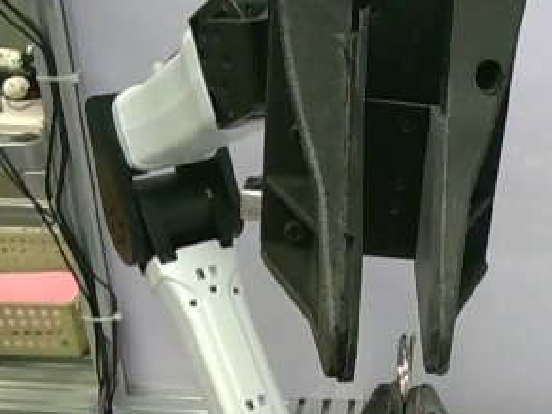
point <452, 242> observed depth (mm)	172
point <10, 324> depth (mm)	983
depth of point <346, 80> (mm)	195
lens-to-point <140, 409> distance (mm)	877
